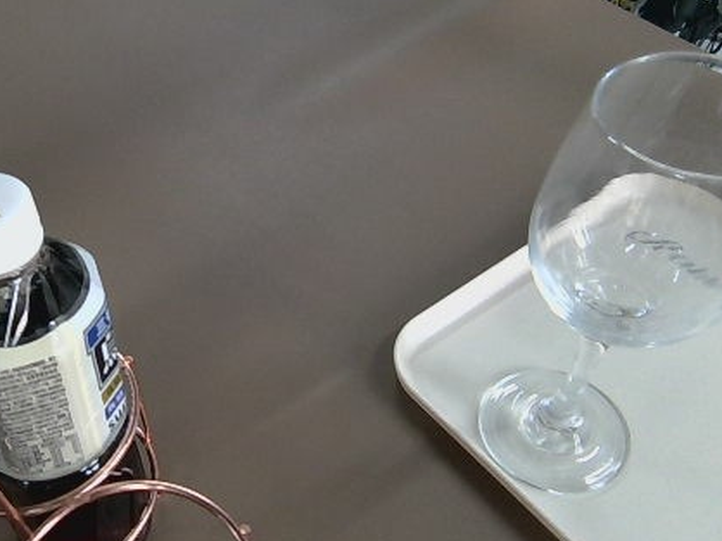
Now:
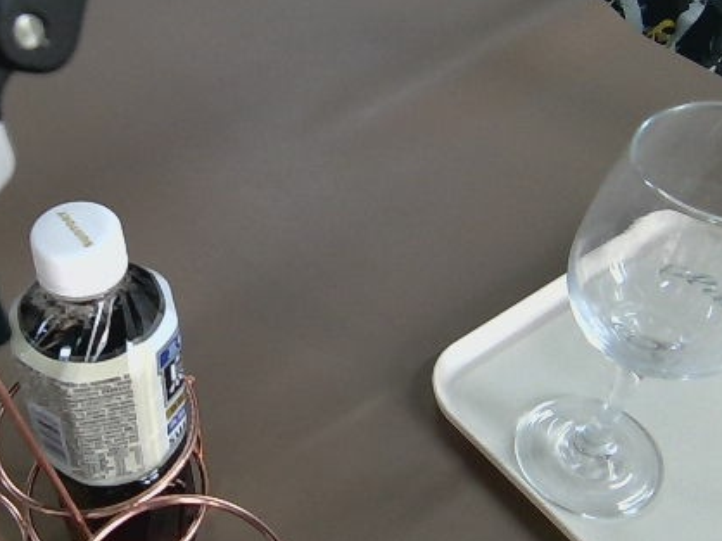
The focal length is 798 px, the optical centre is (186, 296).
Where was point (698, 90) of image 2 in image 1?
[663, 48]
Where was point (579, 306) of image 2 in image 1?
[541, 274]
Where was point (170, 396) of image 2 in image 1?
[104, 378]
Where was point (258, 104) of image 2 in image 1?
[213, 76]
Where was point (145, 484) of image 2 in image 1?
[87, 475]
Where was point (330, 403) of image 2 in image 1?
[289, 383]
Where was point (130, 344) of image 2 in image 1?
[53, 324]
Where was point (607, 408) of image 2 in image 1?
[571, 380]
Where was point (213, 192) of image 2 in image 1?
[167, 167]
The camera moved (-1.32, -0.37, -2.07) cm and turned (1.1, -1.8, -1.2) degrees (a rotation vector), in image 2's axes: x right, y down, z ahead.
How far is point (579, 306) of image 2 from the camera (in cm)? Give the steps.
Same point in image 1: (541, 274)
Lens distortion: small
Without the rotation = (541, 274) rotated by (-1.1, 1.8, 1.2) degrees = (572, 297)
Shift in y = 297 - 306 = -9 px, too small to triangulate
Depth by eye ≈ 30.7 cm
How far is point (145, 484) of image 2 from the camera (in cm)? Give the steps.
Same point in image 1: (87, 475)
Lens distortion: small
Without the rotation = (87, 475) rotated by (-1.1, 1.8, 1.2) degrees = (108, 489)
Shift in x = 108 - 145 = -37 px
Pixels from centre = 108 - 186 = -78 px
Depth = (focal length * move right - pixels from centre * move ahead) / shift = (798 * (-1.32) - (-78) * (-2.07)) / (-37) = (-1053.36 - 161.46) / (-37) = -1214.82 / (-37) = 32.8 cm
